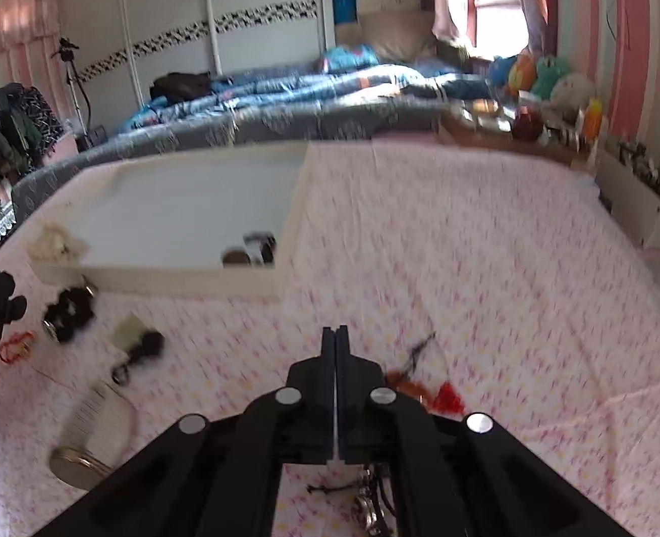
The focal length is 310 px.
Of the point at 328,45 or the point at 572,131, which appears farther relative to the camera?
the point at 328,45

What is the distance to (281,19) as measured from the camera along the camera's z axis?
1.966m

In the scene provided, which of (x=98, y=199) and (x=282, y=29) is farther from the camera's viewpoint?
(x=282, y=29)

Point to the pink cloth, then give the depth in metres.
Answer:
(483,276), 0.238 metres

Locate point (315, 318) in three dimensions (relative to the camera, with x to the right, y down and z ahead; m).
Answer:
(-0.011, 0.036, 0.222)

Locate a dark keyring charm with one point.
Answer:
(140, 346)

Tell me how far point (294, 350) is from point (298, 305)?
0.131ft

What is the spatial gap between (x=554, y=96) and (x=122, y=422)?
1221 mm

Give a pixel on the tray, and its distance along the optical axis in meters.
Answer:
[155,278], 0.229 meters

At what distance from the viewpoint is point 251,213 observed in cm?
32.6

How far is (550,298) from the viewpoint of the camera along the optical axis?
21.1 cm

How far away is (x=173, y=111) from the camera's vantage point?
151.6 cm

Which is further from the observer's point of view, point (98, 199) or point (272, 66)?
point (272, 66)

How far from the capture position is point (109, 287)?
9.67 inches

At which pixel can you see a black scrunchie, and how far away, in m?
(72, 311), 0.212 m

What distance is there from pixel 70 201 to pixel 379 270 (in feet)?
1.887

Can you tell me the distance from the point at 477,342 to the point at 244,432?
0.581 ft

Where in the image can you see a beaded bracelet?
[377,513]

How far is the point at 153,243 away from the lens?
0.302 m

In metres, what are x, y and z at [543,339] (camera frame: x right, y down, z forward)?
(0.157, 0.055, 0.186)

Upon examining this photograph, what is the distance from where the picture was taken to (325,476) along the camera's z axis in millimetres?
141

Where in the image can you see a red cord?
(16, 349)

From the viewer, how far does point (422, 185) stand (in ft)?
1.148
